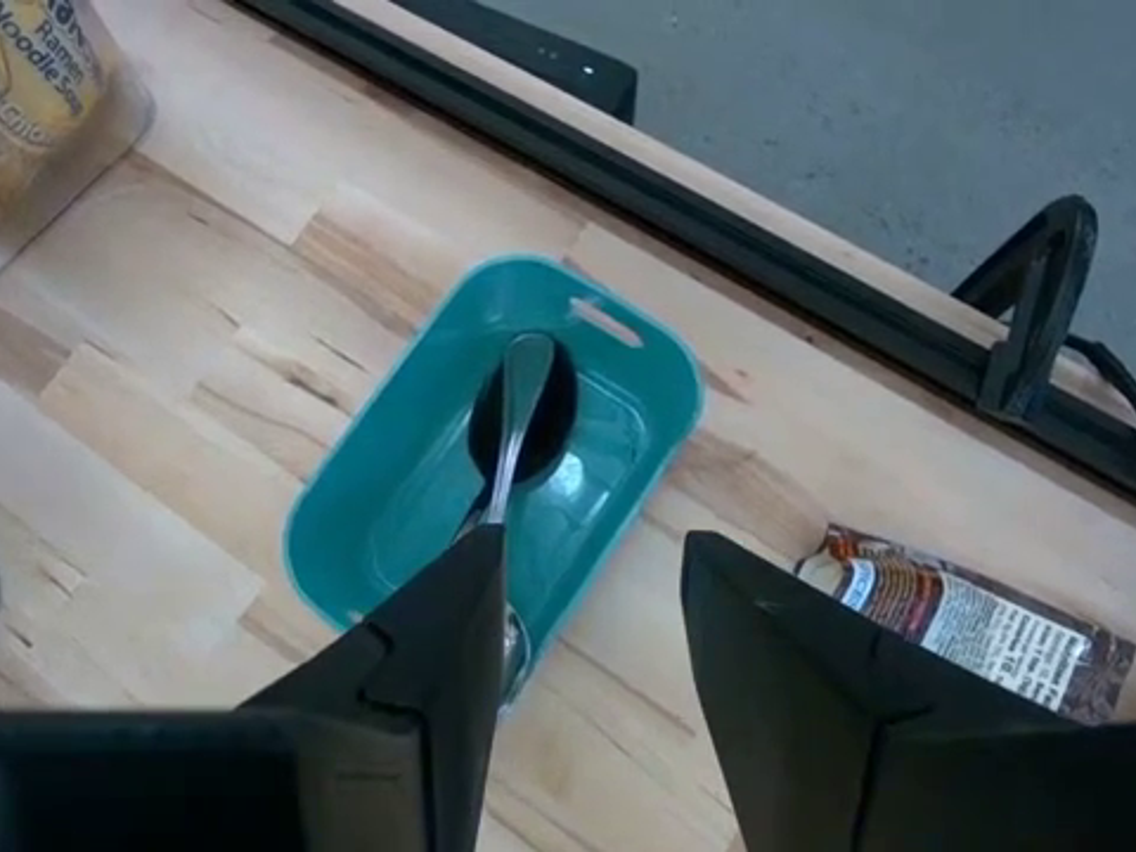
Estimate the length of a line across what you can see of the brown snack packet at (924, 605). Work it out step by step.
Real span: about 12.7 cm
Opposite edges: (808, 556), (1120, 687)
Apparent span = sqrt((1120 - 808)^2 + (687 - 556)^2) = 338 px
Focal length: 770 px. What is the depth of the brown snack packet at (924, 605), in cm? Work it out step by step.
Distance from the camera = focal length * real span / apparent span = 770 * 12.7 / 338 = 28.9 cm
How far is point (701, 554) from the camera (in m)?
0.094
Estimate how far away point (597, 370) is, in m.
0.333
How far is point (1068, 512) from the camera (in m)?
0.313
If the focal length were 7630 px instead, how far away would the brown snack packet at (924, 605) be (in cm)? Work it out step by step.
Distance from the camera = focal length * real span / apparent span = 7630 * 12.7 / 338 = 286.7 cm
